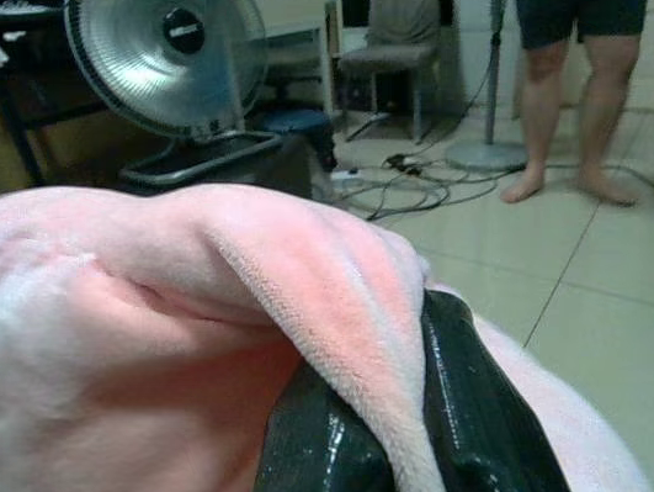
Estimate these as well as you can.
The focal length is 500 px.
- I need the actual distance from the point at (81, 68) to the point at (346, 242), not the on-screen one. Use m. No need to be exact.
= 1.09
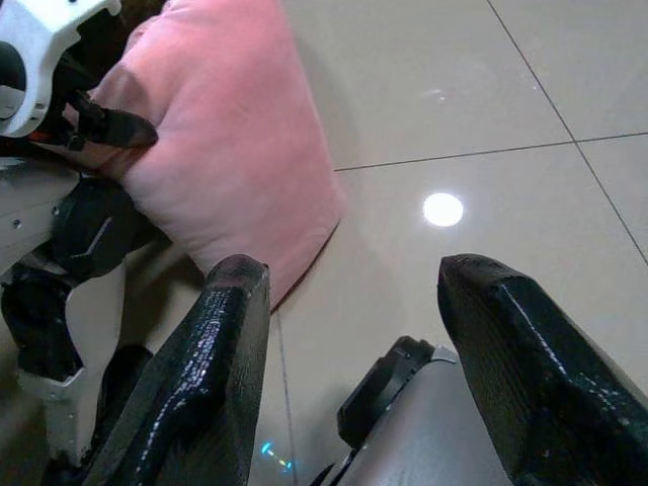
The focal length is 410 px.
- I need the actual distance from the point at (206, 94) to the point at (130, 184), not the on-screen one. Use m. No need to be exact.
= 0.10
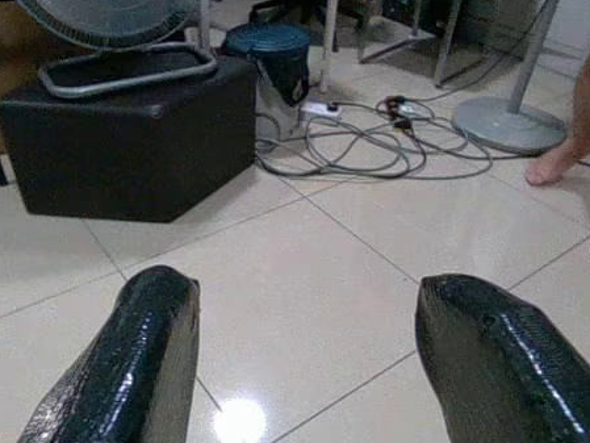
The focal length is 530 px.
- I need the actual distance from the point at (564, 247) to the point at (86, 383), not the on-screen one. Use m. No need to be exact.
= 1.34
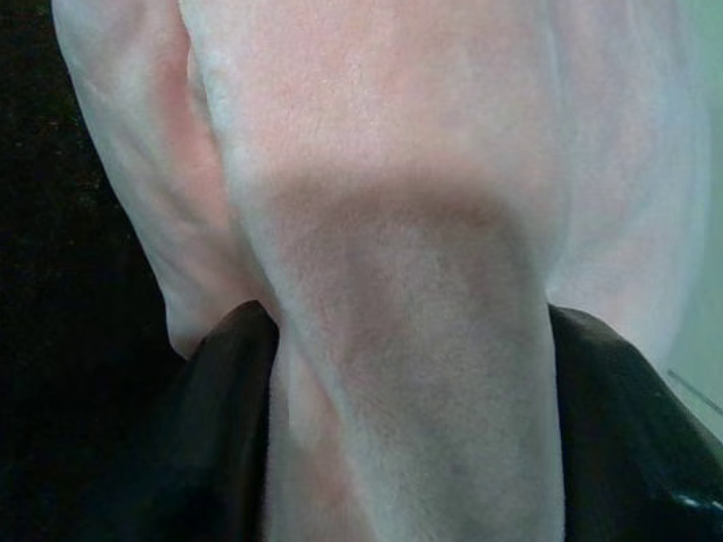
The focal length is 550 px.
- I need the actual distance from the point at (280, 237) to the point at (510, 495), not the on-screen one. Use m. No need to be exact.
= 0.04
